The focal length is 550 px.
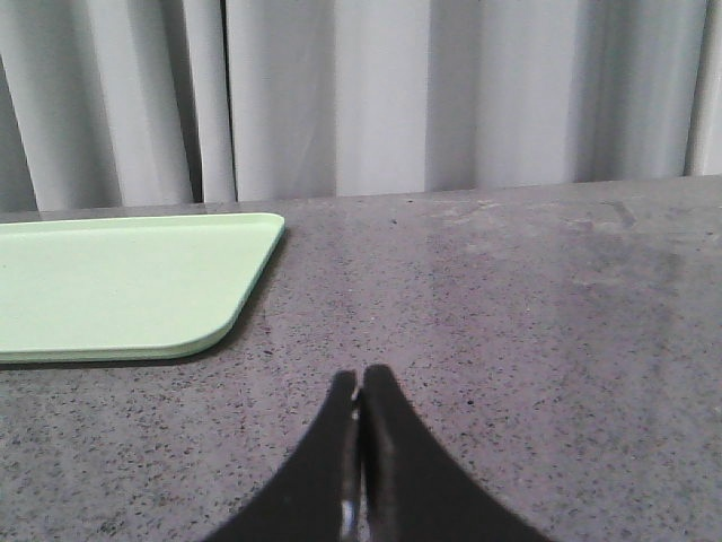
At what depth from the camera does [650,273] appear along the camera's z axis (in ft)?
1.327

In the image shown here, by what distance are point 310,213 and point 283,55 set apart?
178 mm

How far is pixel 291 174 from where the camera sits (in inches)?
26.64

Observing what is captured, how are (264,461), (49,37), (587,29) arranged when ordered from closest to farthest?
(264,461), (587,29), (49,37)

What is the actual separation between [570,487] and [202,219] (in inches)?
17.43

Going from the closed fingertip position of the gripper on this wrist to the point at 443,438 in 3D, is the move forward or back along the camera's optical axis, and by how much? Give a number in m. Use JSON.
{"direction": "forward", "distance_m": 0.136}

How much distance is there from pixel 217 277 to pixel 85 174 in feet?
1.188

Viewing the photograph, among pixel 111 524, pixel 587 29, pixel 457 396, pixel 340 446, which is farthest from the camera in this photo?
pixel 587 29

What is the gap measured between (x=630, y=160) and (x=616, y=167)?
0.016 meters

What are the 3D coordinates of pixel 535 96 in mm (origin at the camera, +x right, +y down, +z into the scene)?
(199, -180, 625)

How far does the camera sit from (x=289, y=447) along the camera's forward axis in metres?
0.253

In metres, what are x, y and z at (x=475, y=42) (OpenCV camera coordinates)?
(0.128, -0.234, 0.608)

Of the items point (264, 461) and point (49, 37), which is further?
point (49, 37)

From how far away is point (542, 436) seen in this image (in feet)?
0.821

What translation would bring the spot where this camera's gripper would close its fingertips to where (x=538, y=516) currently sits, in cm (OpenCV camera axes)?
(6.5, 6.5, 9.3)

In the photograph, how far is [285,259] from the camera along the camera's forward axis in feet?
1.574

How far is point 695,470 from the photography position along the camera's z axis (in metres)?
0.226

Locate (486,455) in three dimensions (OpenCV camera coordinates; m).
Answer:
(0.056, 0.085, 0.241)

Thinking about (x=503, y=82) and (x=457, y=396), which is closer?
(x=457, y=396)

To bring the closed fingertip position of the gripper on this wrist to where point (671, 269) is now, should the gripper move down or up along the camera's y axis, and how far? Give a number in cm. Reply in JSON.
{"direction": "up", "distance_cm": 2.4}

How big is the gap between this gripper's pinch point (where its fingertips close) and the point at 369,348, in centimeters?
21.4

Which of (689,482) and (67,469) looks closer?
(689,482)

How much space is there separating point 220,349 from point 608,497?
0.728 feet

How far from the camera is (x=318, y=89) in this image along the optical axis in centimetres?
63.5

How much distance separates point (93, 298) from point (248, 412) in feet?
0.664

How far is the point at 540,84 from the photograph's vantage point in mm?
619

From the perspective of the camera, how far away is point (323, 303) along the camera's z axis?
15.40 inches
